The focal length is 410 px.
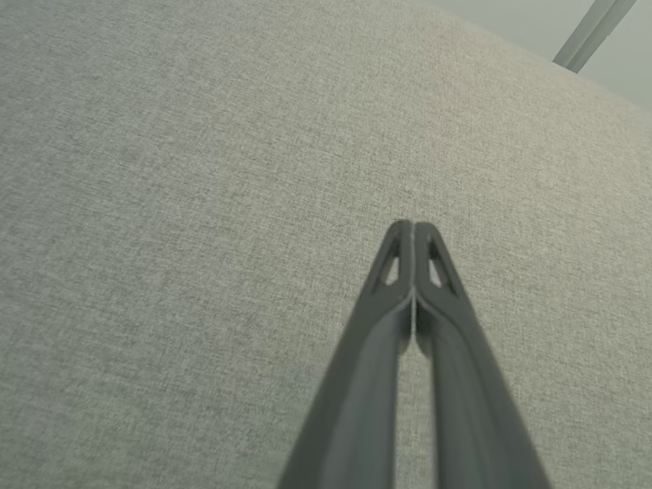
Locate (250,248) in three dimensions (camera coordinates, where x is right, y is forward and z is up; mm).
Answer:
(-31, 179, -1)

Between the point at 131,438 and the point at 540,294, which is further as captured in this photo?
the point at 540,294

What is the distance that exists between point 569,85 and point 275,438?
1.268 feet

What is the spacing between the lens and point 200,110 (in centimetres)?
21.0

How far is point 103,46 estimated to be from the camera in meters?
0.220

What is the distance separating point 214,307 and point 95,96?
0.122 m

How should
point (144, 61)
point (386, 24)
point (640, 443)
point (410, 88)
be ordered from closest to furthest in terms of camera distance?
point (640, 443), point (144, 61), point (410, 88), point (386, 24)

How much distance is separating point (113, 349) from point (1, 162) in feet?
0.305

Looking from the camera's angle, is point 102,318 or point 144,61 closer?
point 102,318

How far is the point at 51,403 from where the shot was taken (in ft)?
0.472

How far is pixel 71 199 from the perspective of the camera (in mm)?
174

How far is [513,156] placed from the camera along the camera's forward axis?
24.9cm

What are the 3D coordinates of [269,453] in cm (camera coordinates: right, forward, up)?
(-1.9, 14.9, -7.3)

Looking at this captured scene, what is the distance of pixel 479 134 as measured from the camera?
251 millimetres

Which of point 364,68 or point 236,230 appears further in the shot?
point 364,68

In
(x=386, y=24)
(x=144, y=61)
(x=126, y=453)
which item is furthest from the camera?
(x=386, y=24)

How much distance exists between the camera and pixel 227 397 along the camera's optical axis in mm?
153

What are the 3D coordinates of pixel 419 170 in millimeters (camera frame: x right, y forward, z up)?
(53, 222, 42)

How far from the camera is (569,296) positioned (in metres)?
0.200

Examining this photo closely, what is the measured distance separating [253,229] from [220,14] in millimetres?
162

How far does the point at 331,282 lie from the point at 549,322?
11.3 centimetres

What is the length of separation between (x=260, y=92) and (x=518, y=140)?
17.5 centimetres

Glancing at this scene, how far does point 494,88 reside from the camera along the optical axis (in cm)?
29.1
